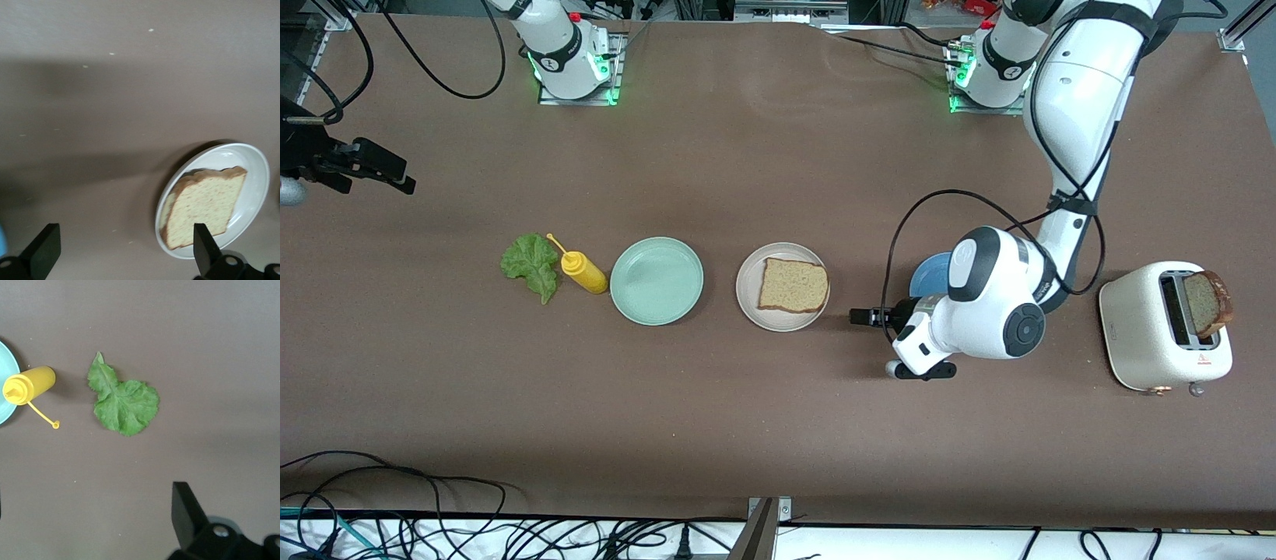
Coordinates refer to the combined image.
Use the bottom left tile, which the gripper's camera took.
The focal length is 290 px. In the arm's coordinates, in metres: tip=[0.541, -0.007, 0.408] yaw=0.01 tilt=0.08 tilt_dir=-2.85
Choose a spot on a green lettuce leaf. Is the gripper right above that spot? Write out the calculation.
Green lettuce leaf: pixel (121, 398)
Spot straight below the gripper: (116, 383)
Gap right in the image: about 0.009 m
Gap up in the image: about -0.029 m
Image right, in the arm's axes = (cos(yaw), sin(yaw)) = (cos(0.01), sin(0.01)) = (1.000, 0.010)
Image up, in the arm's axes = (-sin(yaw), cos(yaw)) = (-0.010, 1.000)
Move = gap right * image right + gap up * image up = 0.009 * (1.000, 0.010) + (-0.029) * (-0.010, 1.000) = (0.009, -0.029) m
Goal = tip + move = (0.541, -0.007) + (0.009, -0.029) = (0.550, -0.036) m
Distance to move = sqrt(0.009^2 + (-0.029)^2) = 0.030 m
Lined up (within 0.02 m)? 0.030 >= 0.02, so no
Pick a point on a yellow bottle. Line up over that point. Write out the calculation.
Yellow bottle: pixel (29, 385)
Spot straight below the gripper: (116, 383)
Gap right in the image: about -0.125 m
Gap up in the image: about 0.017 m
Image right, in the arm's axes = (cos(yaw), sin(yaw)) = (cos(0.01), sin(0.01)) = (1.000, 0.010)
Image up, in the arm's axes = (-sin(yaw), cos(yaw)) = (-0.010, 1.000)
Move = gap right * image right + gap up * image up = -0.125 * (1.000, 0.010) + 0.017 * (-0.010, 1.000) = (-0.125, 0.016) m
Goal = tip + move = (0.541, -0.007) + (-0.125, 0.016) = (0.416, 0.009) m
Distance to move = sqrt((-0.125)^2 + 0.016^2) = 0.126 m
Lined up before moving (within 0.02 m)? 0.126 >= 0.02, so no
